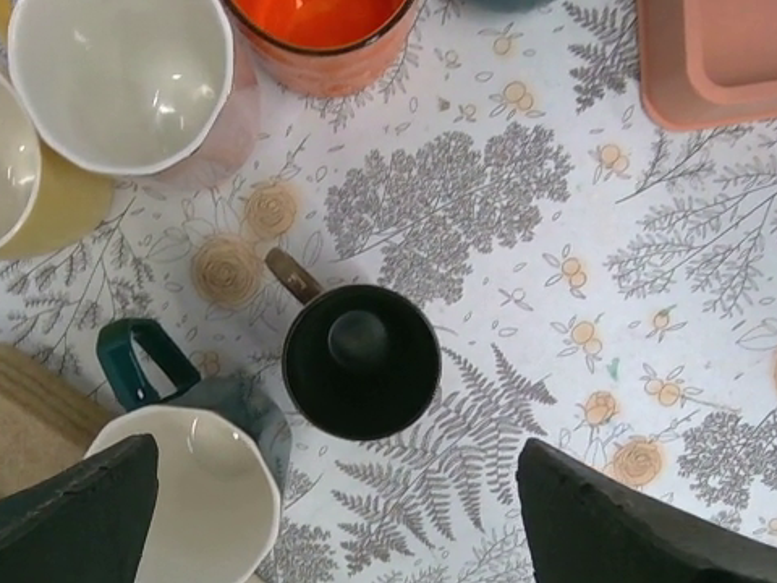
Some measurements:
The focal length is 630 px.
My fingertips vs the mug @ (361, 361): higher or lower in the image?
Lower
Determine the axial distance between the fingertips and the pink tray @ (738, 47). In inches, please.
Approximately 9.3 inches
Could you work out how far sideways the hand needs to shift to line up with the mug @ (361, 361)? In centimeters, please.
Right: 1.2 centimeters
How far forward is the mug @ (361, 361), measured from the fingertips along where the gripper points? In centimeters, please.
Approximately 14.4 centimeters
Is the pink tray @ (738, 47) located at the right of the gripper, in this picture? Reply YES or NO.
YES
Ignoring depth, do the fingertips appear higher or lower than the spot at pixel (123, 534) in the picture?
Higher
